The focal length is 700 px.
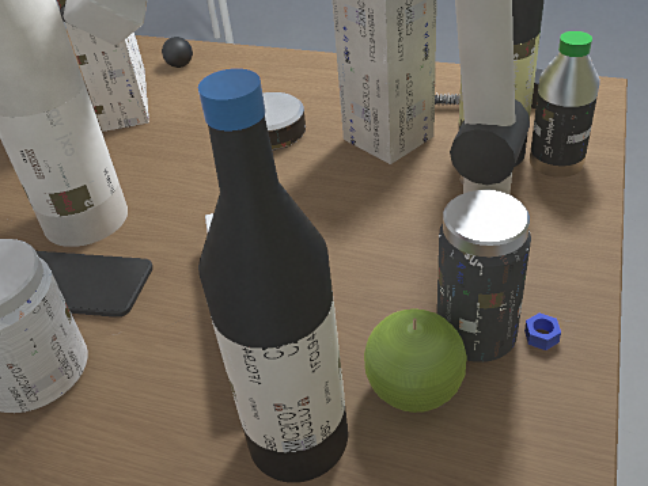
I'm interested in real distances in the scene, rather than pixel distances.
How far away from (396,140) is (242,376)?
1.340 ft

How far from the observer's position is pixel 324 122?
2.815 feet

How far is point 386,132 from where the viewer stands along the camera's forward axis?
0.756 metres

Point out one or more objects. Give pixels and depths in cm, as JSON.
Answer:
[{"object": "box", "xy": [386, 56], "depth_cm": 69.2}, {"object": "nut", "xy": [542, 325], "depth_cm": 58.4}, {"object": "jar", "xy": [6, 325], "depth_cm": 50.9}, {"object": "bottle", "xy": [565, 109], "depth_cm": 68.3}]

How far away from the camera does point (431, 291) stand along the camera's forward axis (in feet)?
2.072

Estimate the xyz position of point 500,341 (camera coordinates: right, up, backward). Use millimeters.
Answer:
(140, -78, -547)

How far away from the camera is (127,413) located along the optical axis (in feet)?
1.848

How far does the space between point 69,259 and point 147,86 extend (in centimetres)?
35.8

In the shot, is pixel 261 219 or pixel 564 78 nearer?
pixel 261 219

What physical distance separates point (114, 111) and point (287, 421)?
554 mm

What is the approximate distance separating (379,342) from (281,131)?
1.200 feet

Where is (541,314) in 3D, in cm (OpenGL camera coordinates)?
(18.3, -6.0, -58.2)

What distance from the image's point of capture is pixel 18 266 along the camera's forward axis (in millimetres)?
527

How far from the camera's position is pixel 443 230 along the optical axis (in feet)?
1.671

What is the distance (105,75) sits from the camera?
83.7 centimetres

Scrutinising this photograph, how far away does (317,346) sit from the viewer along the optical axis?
422 millimetres
